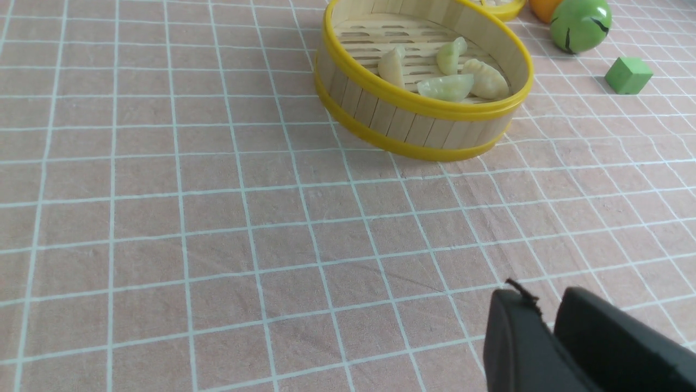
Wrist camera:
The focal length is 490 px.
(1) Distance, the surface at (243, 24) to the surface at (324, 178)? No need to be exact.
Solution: about 248 millimetres
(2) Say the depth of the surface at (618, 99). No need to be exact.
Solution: about 670 millimetres
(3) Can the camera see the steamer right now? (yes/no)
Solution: yes
